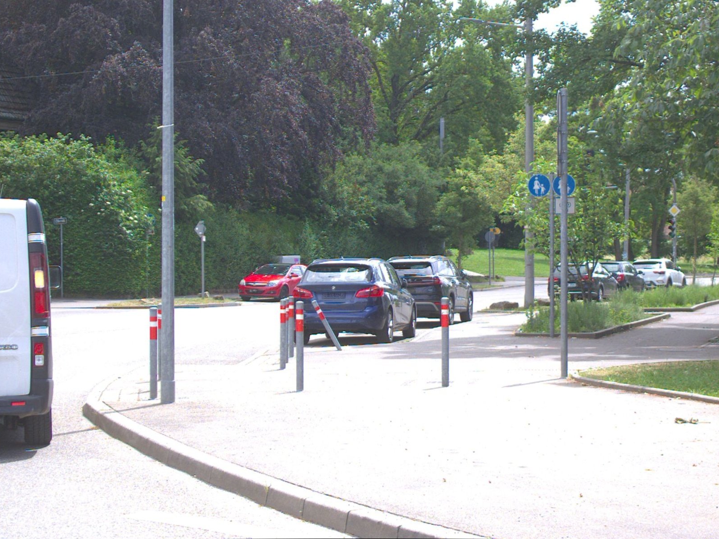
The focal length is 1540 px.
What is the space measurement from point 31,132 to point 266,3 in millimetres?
12885

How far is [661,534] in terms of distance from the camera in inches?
294

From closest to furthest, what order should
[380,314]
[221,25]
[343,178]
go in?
1. [380,314]
2. [221,25]
3. [343,178]

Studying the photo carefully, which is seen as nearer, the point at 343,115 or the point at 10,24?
the point at 10,24

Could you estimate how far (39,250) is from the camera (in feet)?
36.7

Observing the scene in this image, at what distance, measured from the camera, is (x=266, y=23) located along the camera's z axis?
205 feet

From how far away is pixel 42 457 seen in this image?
450 inches

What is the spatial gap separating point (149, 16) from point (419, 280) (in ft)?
111

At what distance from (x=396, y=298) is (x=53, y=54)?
35.6 meters

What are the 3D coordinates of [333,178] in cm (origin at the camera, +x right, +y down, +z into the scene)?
(-119, -416, 7095)

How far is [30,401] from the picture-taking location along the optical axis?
11170 mm

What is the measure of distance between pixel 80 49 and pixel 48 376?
53.3 m

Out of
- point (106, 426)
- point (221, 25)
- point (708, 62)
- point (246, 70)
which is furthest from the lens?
point (221, 25)

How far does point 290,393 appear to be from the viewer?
52.8 ft

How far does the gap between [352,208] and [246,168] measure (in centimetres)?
1176

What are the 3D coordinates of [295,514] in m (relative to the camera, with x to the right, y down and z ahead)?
(-0.36, 1.38, 8.72)

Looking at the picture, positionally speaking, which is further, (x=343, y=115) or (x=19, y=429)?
(x=343, y=115)

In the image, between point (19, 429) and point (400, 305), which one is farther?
point (400, 305)

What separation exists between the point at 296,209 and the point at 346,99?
5.84m

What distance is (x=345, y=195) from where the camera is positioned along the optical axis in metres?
71.9

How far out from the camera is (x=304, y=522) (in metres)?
8.59

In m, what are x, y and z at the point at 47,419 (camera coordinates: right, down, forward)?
(-2.25, 1.07, 11.09)

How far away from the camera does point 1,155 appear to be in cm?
5424
